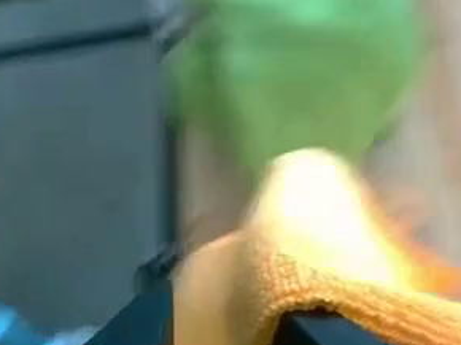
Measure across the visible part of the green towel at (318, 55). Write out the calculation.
Physical size ≈ 19.6 cm
Endpoints: (170, 55), (418, 55)
Apparent size = 418 - 170 = 248 px
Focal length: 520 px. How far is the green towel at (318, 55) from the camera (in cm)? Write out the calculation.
Depth = focal length · physical size / apparent size = 520 · 19.6 / 248 = 41.1 cm
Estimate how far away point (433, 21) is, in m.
0.512
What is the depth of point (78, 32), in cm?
191.7
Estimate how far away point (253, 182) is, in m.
0.432
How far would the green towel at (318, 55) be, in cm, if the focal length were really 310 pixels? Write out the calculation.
Depth = focal length · physical size / apparent size = 310 · 19.6 / 248 = 24.5 cm
